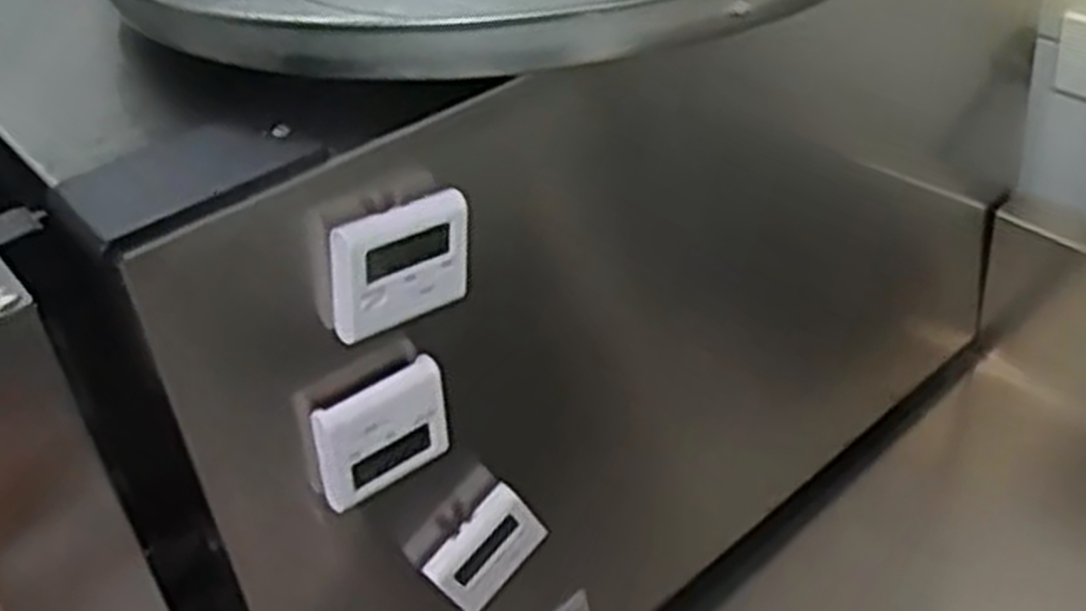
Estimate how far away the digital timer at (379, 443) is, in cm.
49.0
